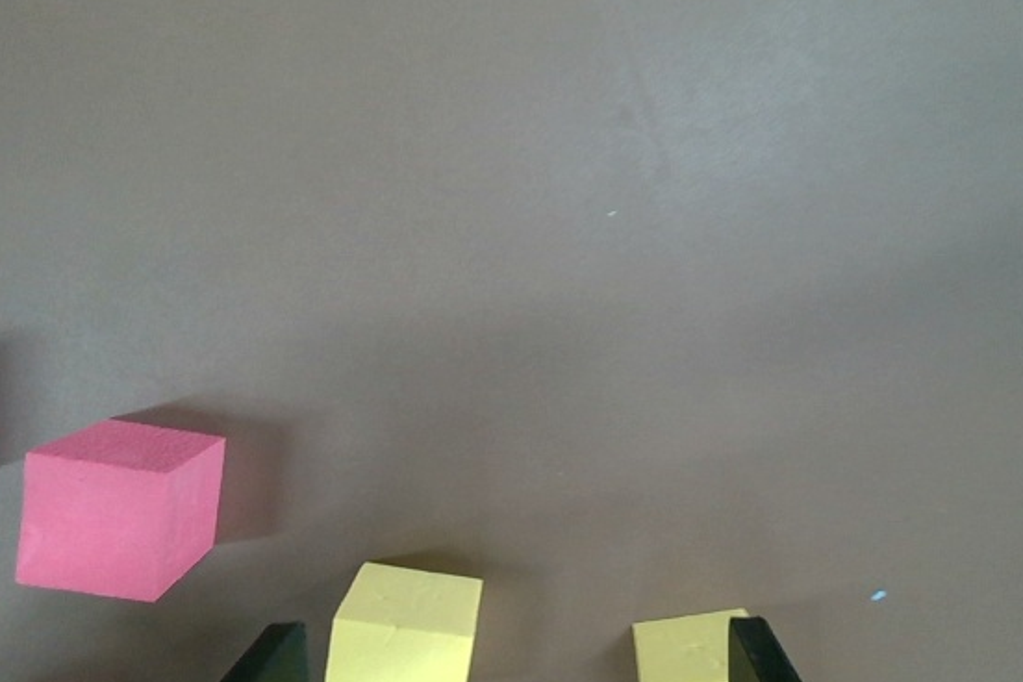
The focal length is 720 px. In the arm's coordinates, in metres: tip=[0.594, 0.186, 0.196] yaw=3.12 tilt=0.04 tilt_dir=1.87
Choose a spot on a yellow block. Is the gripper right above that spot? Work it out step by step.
Yellow block: at (403, 632)
Where the gripper would land: (535, 430)
Error right in the image ~ -0.059 m
Error up in the image ~ -0.077 m
Image right, in the arm's axes = (cos(yaw), sin(yaw)) = (cos(3.12), sin(3.12)) = (-1.000, 0.022)
Image up, in the arm's axes = (-sin(yaw), cos(yaw)) = (-0.022, -1.000)
Move = error right * image right + error up * image up = -0.059 * (-1.000, 0.022) + (-0.077) * (-0.022, -1.000) = (0.061, 0.076) m
Target = tip + move = (0.594, 0.186) + (0.061, 0.076) = (0.655, 0.262) m
Distance to move = sqrt(0.061**2 + 0.076**2) = 0.097 m
Lined up (within 0.02 m)? 0.097 >= 0.02, so no
